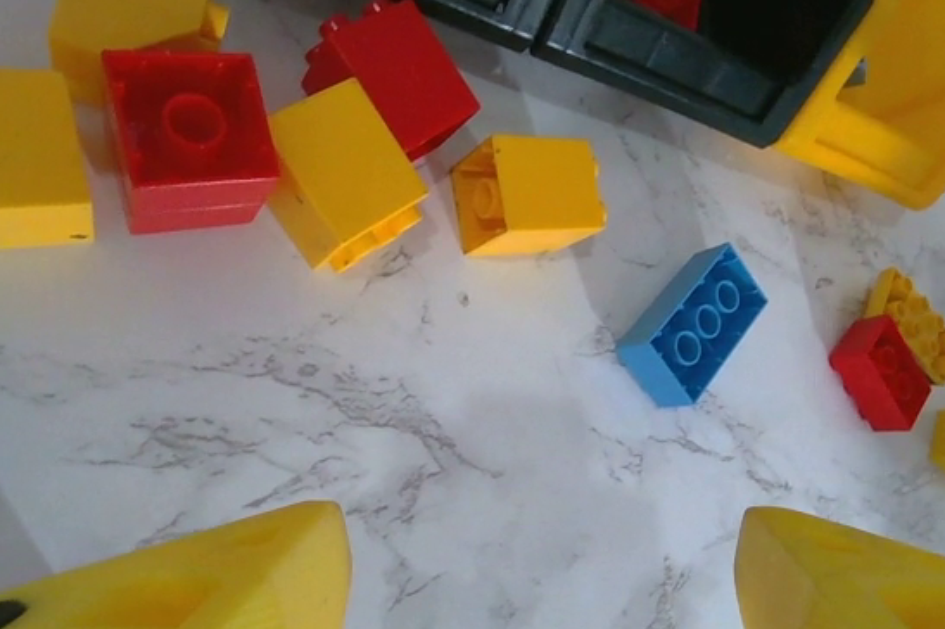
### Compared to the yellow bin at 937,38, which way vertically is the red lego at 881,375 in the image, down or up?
down

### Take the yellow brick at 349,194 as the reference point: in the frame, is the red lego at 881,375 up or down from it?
down

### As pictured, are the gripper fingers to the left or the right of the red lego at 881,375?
left

